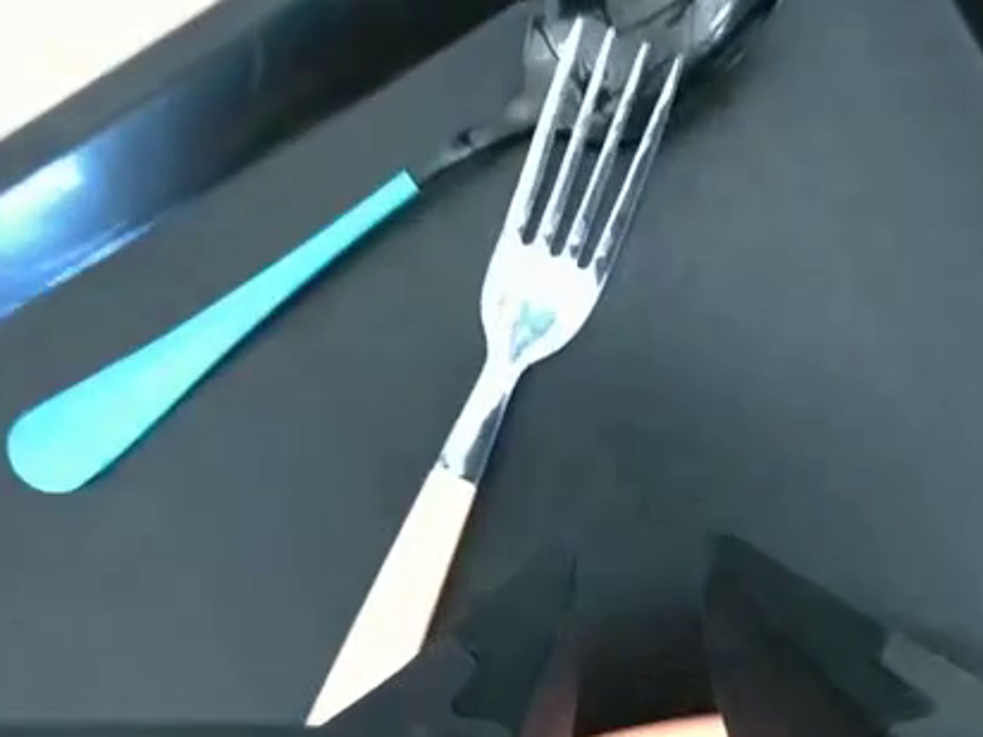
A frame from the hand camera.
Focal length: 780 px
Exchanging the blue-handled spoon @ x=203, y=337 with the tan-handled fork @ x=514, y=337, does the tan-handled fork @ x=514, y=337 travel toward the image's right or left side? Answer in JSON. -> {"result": "left"}
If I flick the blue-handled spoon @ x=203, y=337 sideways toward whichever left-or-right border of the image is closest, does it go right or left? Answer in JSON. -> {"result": "left"}
